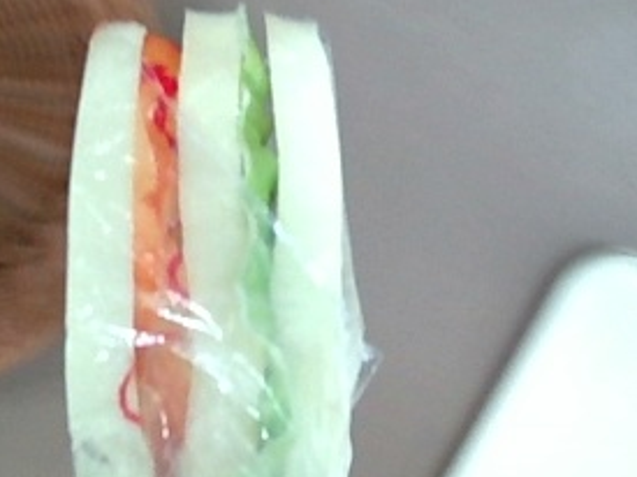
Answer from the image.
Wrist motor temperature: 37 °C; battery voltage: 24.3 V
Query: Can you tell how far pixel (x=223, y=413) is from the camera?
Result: 13.1 cm.
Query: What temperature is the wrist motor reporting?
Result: 37 °C
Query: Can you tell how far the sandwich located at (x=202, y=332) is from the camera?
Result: 13.4 cm.
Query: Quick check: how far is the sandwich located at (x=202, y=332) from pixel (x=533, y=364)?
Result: 37.3 cm.
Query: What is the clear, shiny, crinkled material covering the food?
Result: It looks like clear plastic wrap.
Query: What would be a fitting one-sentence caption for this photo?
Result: A layered sandwich with orange and green fillings stands out against a grey surface.
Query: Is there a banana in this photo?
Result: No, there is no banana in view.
